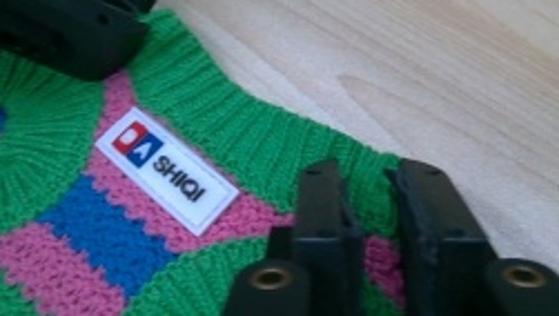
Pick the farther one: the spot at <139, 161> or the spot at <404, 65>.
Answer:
spot at <404, 65>
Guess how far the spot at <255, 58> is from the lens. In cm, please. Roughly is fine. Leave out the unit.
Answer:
14
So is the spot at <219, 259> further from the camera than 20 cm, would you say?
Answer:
no
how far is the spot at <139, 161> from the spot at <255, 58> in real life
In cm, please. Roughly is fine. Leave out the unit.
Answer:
5
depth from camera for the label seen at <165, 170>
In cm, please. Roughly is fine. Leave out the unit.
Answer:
10
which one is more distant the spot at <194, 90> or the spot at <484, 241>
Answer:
spot at <194, 90>
